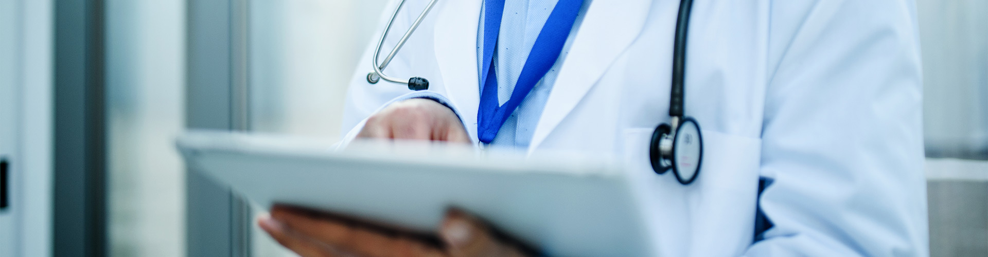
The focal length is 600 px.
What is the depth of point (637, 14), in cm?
46.0
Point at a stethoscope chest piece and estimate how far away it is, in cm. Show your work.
Position in the image: (678, 149)
Edges: (677, 117), (681, 183)
Apparent size = √((681 − 677)² + (183 − 117)²) = 66 px
Physical size ≈ 4.5 cm
Distance from the camera = focal length × physical size ÷ apparent size = 600 × 4.5 ÷ 66 = 40.9 cm
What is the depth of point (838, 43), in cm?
38.1
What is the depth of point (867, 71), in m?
0.37
